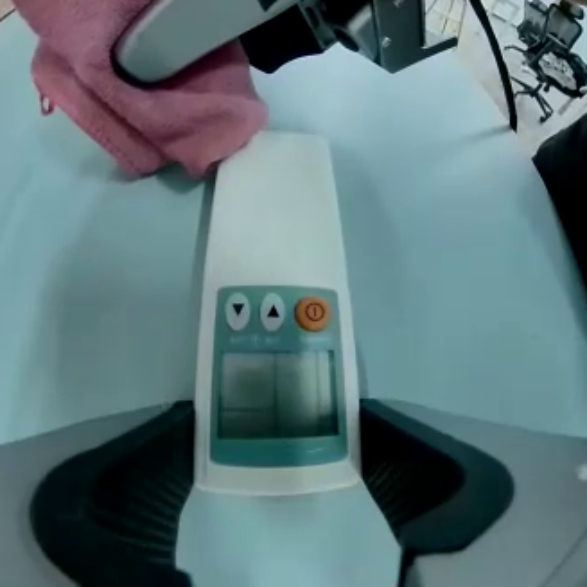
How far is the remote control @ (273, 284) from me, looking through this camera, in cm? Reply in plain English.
Along the camera's viewing axis, the remote control @ (273, 284) is 10.6 centimetres out.
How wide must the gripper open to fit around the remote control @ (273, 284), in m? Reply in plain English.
The remote control @ (273, 284) has a width of 0.058 metres.
